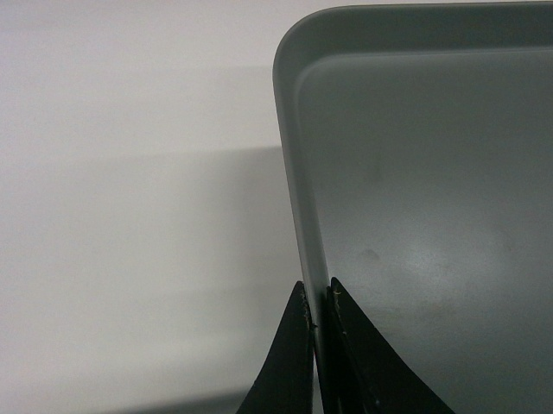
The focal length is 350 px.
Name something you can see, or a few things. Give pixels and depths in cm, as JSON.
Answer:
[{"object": "checkout", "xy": [129, 216], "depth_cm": 20.1}]

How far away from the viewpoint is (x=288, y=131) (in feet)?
0.407

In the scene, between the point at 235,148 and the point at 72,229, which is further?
the point at 235,148

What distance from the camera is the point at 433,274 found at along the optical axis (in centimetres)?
10.6

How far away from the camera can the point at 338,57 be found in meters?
0.145

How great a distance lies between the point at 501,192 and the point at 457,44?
0.075 metres

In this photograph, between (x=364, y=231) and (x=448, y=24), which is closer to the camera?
(x=364, y=231)

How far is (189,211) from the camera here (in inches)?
8.05

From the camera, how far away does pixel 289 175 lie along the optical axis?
122 mm

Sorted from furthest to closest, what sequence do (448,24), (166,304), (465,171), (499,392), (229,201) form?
(229,201) → (166,304) → (448,24) → (465,171) → (499,392)

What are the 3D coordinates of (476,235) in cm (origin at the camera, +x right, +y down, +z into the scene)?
(6.3, 0.7, 11.3)

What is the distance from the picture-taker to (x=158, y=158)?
0.723ft

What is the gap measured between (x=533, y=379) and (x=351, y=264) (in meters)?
0.064

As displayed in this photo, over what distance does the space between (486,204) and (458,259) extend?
2.4 centimetres

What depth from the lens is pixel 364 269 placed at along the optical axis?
10.6 centimetres

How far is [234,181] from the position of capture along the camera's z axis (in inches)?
8.49

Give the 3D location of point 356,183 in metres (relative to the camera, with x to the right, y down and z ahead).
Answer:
(0.025, -0.010, 0.120)

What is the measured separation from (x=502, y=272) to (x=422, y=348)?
0.037 metres
